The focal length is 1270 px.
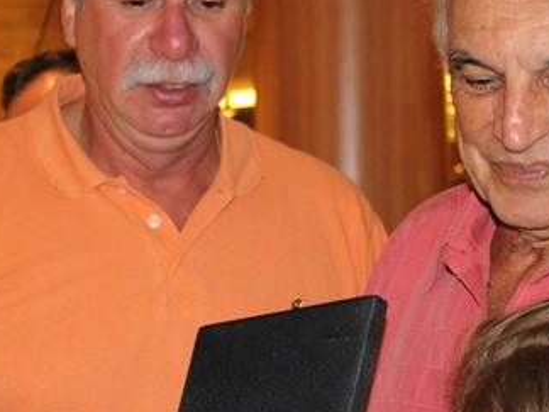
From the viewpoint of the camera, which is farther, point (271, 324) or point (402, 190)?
point (402, 190)

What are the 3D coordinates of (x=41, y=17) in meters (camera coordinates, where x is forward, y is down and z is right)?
(10.27, -1.50, -1.85)

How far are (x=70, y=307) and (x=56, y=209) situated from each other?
0.52ft

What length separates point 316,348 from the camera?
4.47 feet

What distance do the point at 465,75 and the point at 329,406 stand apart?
467 mm

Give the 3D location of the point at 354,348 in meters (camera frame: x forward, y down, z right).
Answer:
(1.33, 0.15, 0.08)

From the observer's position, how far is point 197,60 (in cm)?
191

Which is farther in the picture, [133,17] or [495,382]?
[133,17]

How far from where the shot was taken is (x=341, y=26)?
3.59m

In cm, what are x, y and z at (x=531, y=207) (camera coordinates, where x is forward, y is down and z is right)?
(153, 0, 31)

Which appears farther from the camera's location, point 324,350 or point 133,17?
point 133,17

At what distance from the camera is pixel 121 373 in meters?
1.80

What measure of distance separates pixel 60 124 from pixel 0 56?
10.3 m

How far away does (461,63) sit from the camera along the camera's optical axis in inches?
60.7

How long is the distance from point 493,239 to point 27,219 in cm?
68

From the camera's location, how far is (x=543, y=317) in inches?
45.4

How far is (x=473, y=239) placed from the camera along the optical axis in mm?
1742

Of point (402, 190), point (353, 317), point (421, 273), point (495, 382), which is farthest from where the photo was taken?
point (402, 190)

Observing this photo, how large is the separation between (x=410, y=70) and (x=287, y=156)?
1530 millimetres

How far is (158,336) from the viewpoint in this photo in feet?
6.01

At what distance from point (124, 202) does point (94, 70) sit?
21 centimetres

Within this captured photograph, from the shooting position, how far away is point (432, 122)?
3.64m

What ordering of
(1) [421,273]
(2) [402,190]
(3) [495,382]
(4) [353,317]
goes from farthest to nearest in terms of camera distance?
(2) [402,190] → (1) [421,273] → (4) [353,317] → (3) [495,382]
